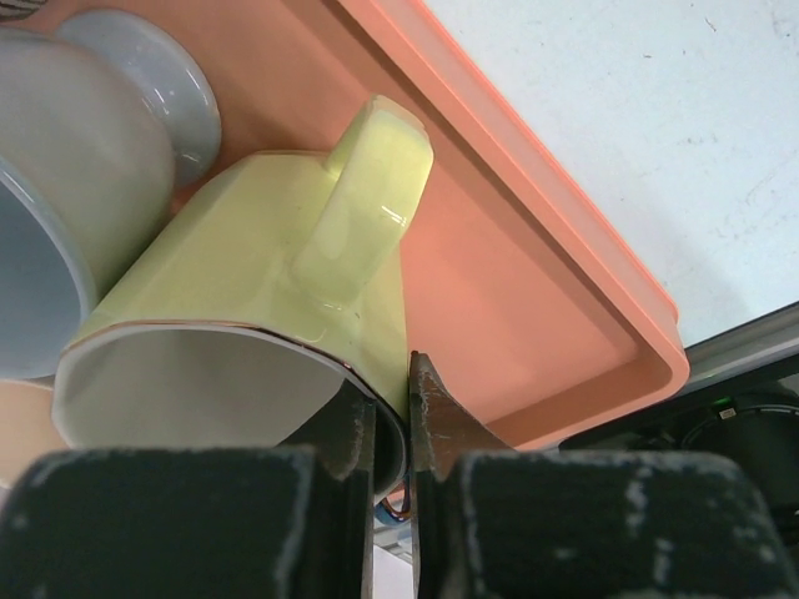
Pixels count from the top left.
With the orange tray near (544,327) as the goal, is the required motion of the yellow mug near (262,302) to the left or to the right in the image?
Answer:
Right.
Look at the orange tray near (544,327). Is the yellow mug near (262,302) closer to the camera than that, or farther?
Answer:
Closer.
